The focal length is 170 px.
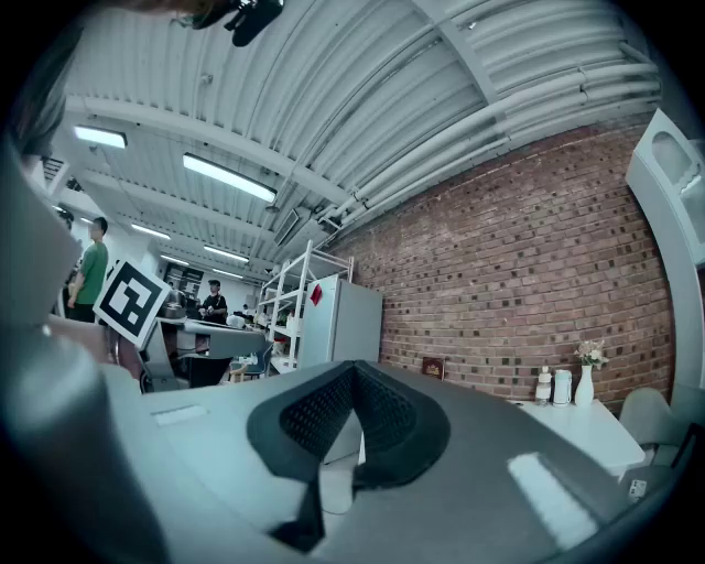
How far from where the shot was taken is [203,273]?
418.5cm

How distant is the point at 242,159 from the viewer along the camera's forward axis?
5.314 ft

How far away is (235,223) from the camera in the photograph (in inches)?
112.25

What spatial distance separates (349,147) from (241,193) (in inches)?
75.58

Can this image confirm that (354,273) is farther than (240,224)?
No

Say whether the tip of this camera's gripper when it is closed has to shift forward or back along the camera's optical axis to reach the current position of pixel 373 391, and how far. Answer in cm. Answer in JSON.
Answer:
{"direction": "back", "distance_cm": 2.3}

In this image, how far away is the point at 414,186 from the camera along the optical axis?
1.417 metres

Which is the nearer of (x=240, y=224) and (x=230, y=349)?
(x=230, y=349)

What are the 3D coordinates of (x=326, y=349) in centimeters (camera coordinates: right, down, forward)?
(-19.6, 49.2, 108.4)

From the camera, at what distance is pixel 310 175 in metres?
1.779

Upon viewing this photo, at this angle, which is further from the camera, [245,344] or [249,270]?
[249,270]

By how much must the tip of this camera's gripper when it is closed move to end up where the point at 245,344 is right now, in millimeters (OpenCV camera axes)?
(-109, 17, 44)

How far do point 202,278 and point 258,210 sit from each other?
359.7cm

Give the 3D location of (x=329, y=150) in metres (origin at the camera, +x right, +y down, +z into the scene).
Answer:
(-0.275, -1.397, 1.544)

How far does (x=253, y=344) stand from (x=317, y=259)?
1.745m

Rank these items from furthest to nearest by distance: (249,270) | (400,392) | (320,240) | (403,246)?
(249,270) > (320,240) > (403,246) > (400,392)

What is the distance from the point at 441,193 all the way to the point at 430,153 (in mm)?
390

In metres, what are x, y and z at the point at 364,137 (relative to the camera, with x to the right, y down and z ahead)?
(0.090, -1.424, 1.381)

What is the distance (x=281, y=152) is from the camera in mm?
1573

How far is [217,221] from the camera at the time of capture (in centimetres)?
265.4

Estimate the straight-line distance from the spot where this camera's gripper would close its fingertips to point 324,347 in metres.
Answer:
1.111

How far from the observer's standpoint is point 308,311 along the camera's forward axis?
142.5 cm

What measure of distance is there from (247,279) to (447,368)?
575.6 centimetres

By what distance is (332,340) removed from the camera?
110.4 cm

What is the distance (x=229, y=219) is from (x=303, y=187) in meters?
1.913

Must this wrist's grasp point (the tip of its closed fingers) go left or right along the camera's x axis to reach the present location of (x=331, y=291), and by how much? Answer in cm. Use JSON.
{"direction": "left", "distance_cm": 17.2}

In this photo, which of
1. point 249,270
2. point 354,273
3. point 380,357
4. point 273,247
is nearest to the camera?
point 380,357
